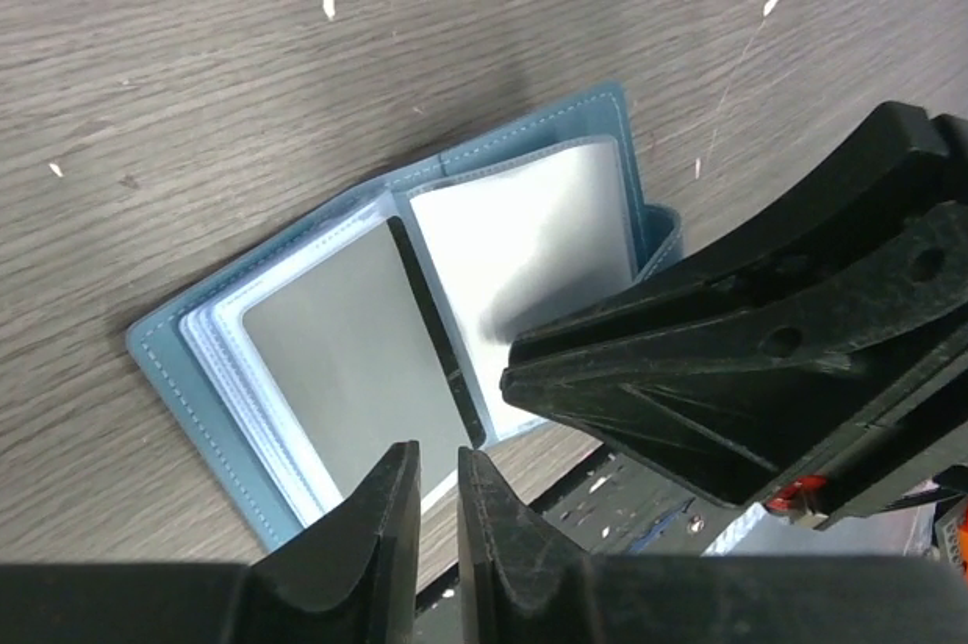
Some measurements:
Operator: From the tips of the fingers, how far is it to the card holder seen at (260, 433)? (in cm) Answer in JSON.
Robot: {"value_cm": 5.6}
